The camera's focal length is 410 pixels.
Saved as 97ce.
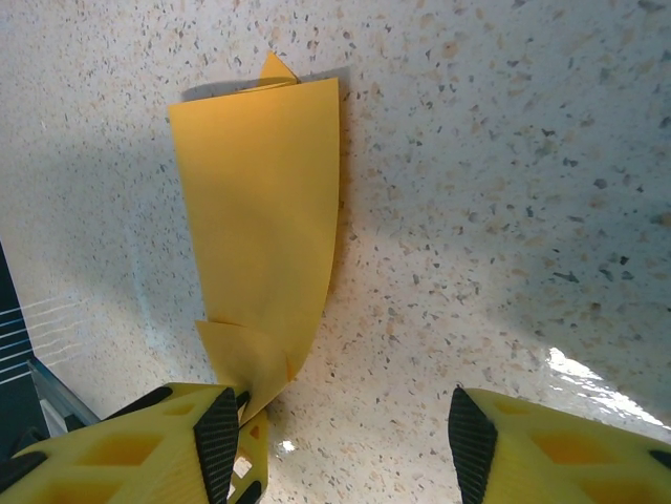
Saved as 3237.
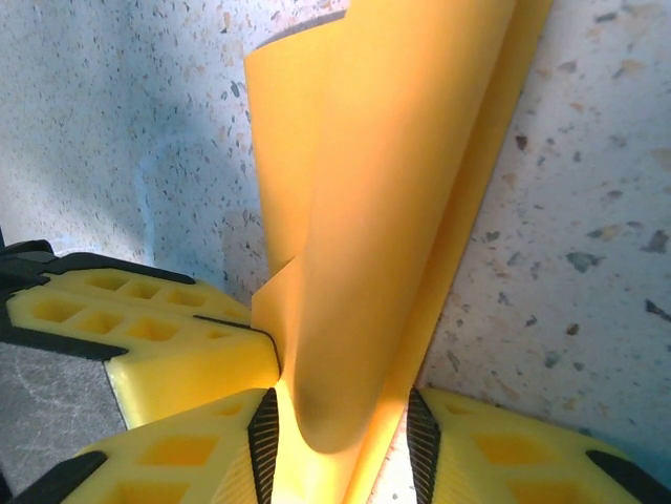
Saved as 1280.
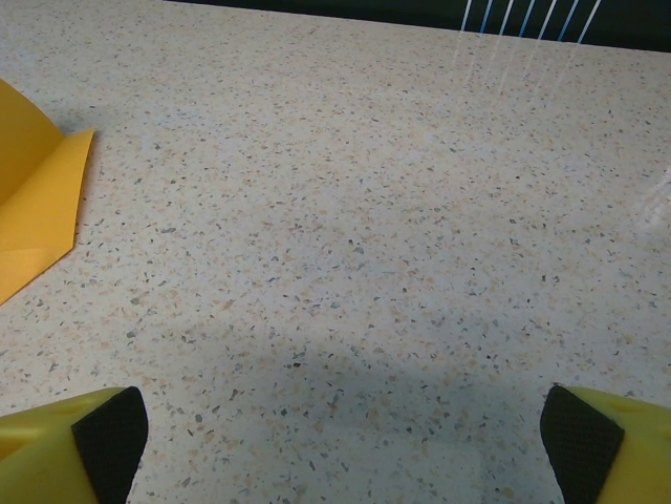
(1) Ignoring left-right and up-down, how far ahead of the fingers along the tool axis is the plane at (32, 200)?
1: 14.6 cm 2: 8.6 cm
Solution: 1
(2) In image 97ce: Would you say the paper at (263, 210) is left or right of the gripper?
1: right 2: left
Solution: 2
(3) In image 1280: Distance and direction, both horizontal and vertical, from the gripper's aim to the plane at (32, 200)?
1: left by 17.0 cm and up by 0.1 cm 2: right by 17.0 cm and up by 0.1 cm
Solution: 1
